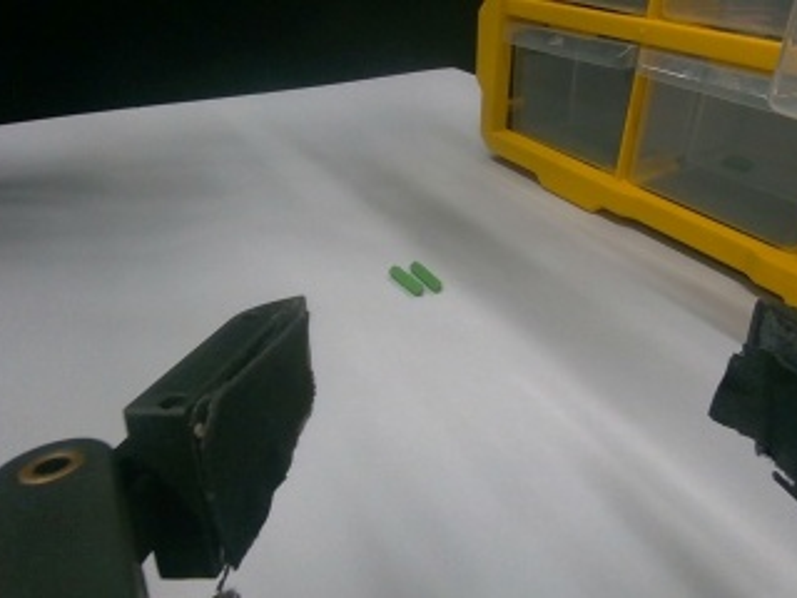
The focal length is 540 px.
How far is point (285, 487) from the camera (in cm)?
18.8
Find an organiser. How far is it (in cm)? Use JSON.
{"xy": [735, 160], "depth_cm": 28.9}
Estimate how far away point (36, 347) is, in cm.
24.8
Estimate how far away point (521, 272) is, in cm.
30.5
